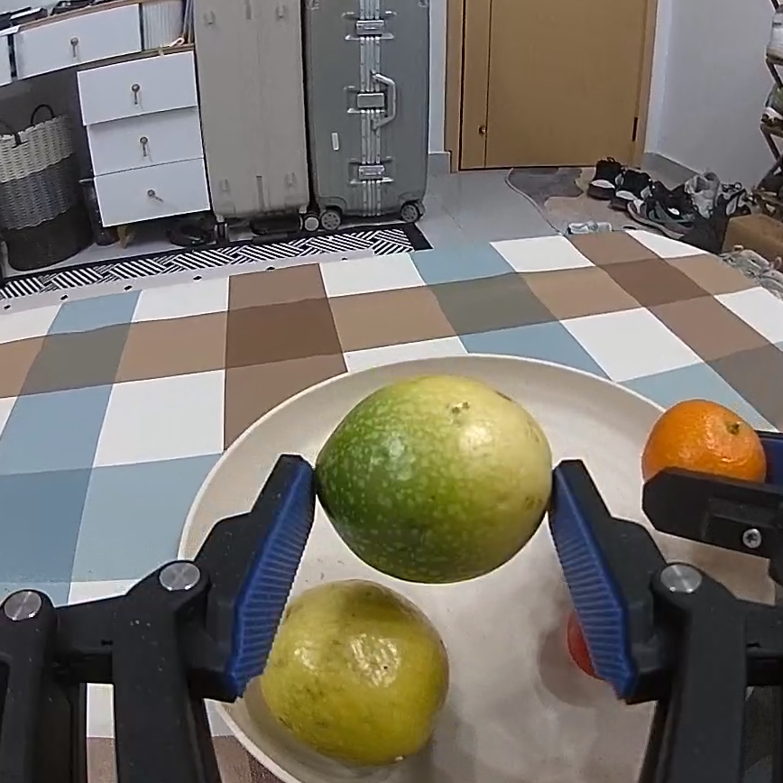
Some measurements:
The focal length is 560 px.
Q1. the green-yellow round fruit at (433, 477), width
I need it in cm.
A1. Probably around 4.7cm.

